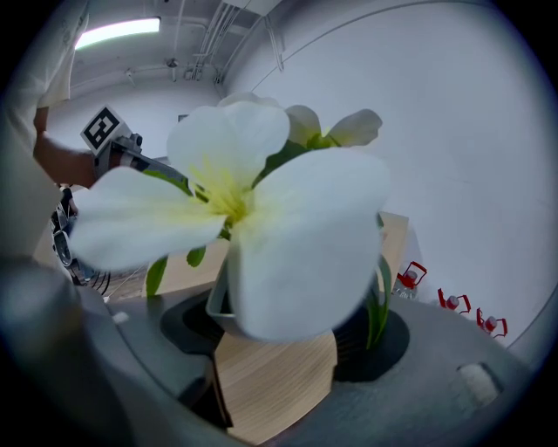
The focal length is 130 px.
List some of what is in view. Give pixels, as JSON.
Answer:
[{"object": "blossoms", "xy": [248, 196]}]

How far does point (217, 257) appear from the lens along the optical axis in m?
0.338

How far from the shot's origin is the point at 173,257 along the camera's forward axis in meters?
0.330

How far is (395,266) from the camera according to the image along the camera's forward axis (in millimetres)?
249

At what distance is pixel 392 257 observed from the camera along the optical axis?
0.279 meters

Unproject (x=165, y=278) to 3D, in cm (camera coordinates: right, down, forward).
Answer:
(-27.9, 14.2, 24.9)

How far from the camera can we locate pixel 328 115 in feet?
2.406

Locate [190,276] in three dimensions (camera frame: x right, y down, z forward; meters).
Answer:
(-0.209, 0.133, 0.265)

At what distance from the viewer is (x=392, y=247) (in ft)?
1.048

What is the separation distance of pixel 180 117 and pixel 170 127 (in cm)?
25.3

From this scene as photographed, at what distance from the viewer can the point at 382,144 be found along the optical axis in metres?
0.544

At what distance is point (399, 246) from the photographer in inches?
12.51
